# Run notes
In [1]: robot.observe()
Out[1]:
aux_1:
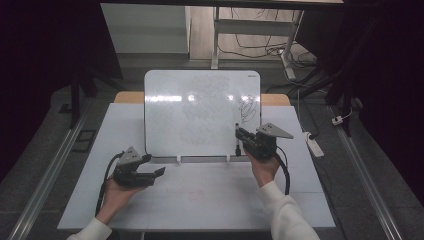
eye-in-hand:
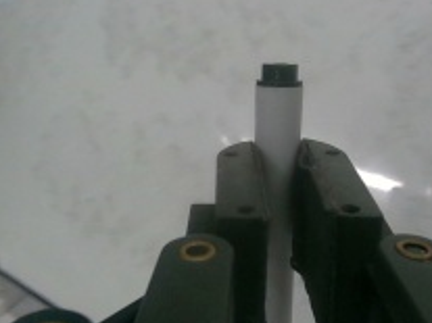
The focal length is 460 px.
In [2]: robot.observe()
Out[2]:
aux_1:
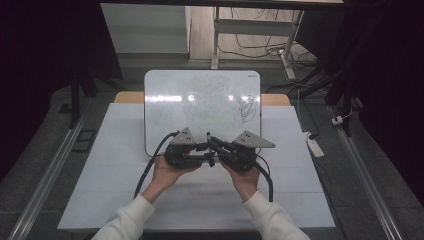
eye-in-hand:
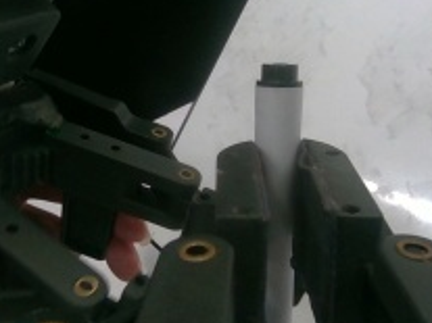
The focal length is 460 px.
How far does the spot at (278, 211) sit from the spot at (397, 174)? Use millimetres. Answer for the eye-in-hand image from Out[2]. 152 mm
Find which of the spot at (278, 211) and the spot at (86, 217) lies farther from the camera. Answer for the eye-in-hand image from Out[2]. the spot at (86, 217)
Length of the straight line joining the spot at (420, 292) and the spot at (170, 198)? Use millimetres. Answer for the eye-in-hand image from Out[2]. 108 mm
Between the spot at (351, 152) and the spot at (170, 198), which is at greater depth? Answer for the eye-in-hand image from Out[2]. the spot at (351, 152)
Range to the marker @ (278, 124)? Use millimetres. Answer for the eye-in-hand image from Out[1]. 92 mm
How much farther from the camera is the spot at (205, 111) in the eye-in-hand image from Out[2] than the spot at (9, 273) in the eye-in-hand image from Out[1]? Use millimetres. 87 mm
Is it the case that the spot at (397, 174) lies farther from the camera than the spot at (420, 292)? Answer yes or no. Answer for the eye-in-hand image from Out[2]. yes
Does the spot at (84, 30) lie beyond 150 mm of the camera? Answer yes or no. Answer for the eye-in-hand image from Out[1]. yes
